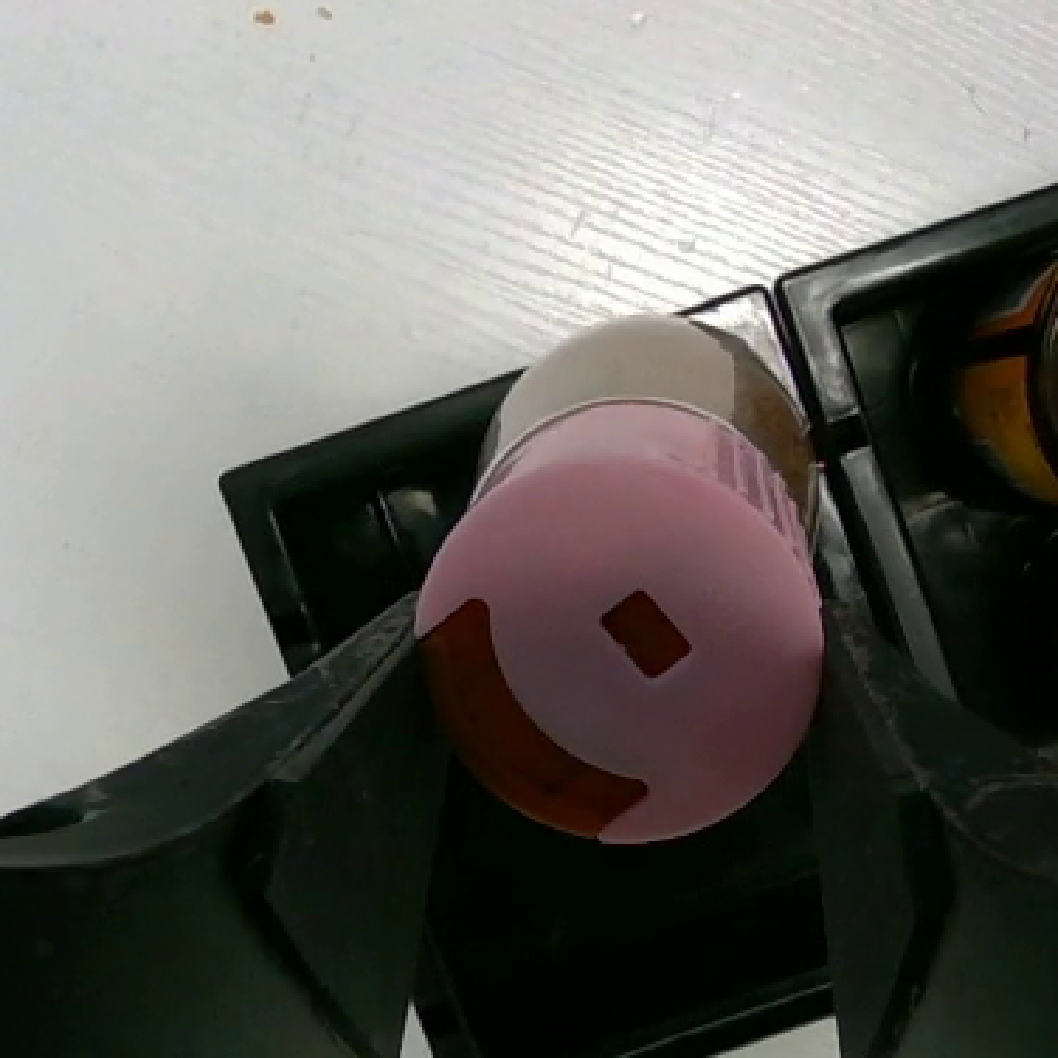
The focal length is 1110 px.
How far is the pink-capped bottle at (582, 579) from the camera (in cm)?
12.4
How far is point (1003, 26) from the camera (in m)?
0.30
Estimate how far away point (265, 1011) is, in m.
0.07
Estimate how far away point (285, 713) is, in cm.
9.9
